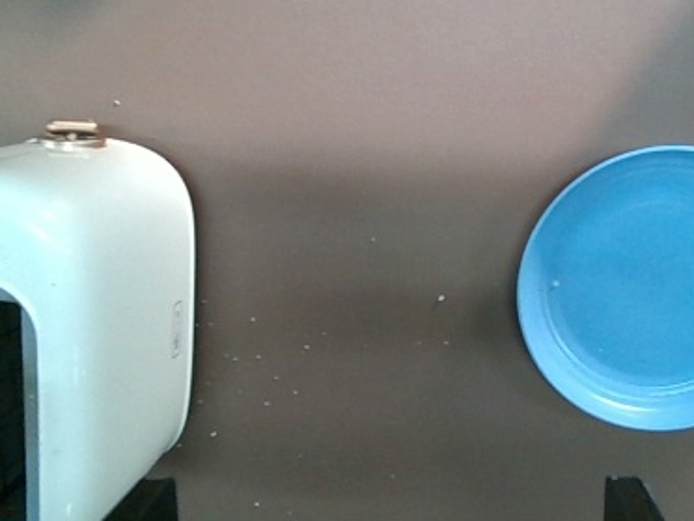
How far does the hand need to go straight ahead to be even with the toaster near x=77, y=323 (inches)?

7.5

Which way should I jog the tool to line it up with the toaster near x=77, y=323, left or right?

left

